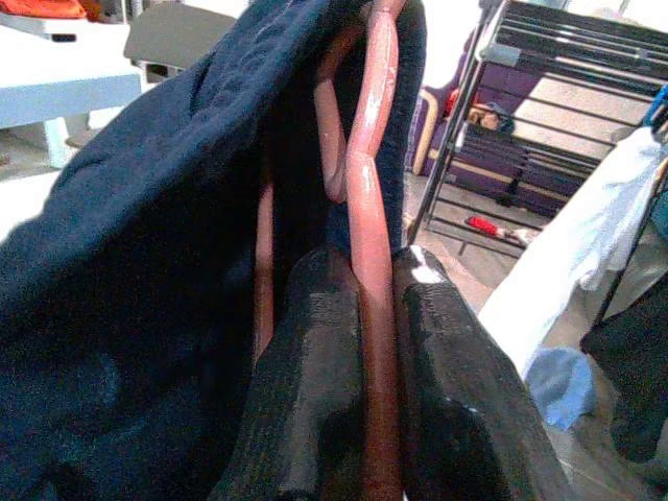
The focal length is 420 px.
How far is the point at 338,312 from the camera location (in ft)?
0.210

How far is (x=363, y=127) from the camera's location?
0.258 ft

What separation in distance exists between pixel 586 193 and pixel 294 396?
0.724m

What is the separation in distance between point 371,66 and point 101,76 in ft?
1.888

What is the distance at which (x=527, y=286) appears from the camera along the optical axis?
2.334 feet

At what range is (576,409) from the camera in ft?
3.196

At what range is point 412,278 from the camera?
0.239 ft

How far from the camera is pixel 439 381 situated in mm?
56

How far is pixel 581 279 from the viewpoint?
754mm

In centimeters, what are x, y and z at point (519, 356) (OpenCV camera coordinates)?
(32.8, 19.4, 74.8)

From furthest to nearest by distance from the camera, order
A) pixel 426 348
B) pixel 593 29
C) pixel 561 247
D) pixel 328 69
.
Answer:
1. pixel 593 29
2. pixel 561 247
3. pixel 328 69
4. pixel 426 348

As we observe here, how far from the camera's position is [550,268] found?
0.691 metres

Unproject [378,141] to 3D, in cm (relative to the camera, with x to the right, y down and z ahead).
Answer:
(0.8, -2.0, 8.0)

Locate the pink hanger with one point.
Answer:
(375, 208)

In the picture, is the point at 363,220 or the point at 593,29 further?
the point at 593,29

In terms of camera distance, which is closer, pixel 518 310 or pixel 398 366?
pixel 398 366

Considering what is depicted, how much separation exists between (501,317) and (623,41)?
2.497 ft
